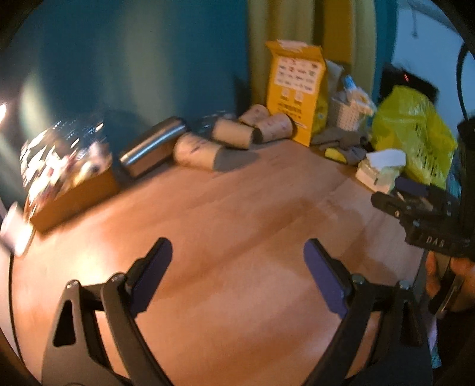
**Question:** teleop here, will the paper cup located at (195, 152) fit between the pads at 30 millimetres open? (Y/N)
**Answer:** N.

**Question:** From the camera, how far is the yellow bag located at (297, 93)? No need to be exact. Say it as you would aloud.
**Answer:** Three hundred seventy-one millimetres.

